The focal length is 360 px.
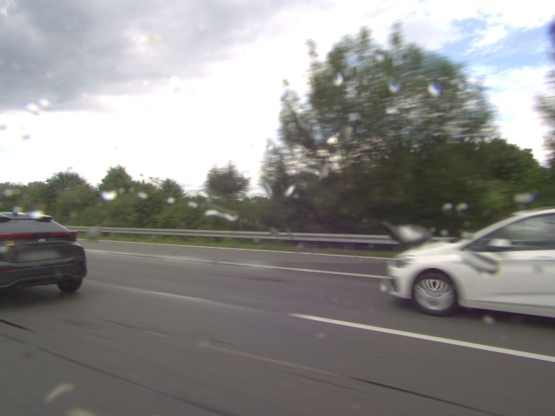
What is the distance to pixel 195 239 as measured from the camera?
71.8ft

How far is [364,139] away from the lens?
16106 millimetres

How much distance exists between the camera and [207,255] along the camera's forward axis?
13250mm

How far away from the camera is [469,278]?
197 inches

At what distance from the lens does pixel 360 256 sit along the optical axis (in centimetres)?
1289

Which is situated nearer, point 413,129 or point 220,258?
point 220,258

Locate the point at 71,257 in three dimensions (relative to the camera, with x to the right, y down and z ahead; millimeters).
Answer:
(-3142, 723, 5615)

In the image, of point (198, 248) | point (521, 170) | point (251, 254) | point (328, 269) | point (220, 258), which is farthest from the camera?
point (521, 170)

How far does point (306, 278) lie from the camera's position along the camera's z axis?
869 cm

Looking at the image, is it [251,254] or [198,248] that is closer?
[251,254]

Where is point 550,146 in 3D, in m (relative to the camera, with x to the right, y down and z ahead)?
(9.51, -2.06, 12.28)

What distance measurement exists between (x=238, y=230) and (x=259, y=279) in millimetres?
13195

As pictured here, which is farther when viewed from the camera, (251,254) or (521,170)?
(521,170)

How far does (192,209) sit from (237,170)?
4.19 meters

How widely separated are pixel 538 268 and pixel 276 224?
16339mm

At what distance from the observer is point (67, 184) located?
60.9 metres

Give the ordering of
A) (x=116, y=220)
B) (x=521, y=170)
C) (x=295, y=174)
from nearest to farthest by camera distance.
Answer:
(x=295, y=174) < (x=116, y=220) < (x=521, y=170)

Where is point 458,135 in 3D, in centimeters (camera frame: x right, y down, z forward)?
(902, -347, 1770)

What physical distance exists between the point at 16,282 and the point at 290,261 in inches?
302

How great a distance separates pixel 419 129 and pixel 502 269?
12.0 metres

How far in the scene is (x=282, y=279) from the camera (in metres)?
8.49

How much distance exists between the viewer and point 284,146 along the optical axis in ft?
56.4

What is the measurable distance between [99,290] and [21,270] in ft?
4.45
